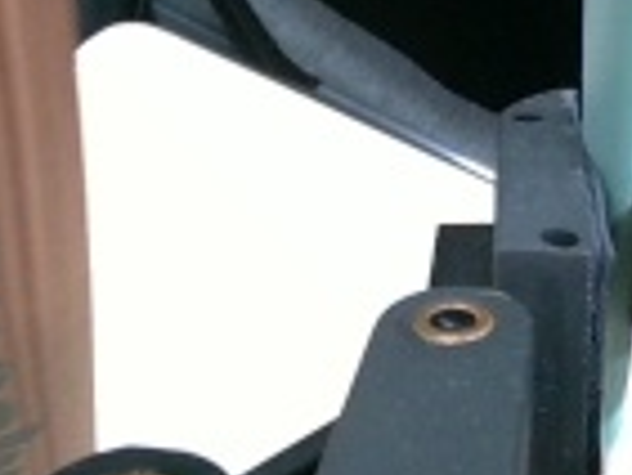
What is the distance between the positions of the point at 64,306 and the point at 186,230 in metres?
0.49

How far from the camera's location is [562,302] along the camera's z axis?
0.08m

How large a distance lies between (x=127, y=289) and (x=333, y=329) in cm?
10.7

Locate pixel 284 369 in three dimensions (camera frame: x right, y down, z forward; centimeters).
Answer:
(-1.3, 6.6, 51.1)

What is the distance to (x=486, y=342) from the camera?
2.89 inches

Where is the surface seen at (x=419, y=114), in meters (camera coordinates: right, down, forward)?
(0.167, -0.198, 1.562)

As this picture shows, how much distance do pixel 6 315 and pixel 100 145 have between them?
21.34 inches

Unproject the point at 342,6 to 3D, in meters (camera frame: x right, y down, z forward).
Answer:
(0.047, -0.379, 1.613)

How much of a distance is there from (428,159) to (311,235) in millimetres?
103

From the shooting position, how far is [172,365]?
50.9 centimetres

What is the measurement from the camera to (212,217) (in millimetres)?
578

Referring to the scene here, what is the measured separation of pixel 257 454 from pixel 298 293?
0.321ft

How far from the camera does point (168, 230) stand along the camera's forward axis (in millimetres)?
568

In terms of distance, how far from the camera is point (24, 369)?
0.08 m

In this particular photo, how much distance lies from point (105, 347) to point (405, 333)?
1.482ft

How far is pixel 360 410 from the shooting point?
0.07 metres

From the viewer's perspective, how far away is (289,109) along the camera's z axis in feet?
2.12

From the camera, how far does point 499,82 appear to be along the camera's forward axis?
1.51 meters
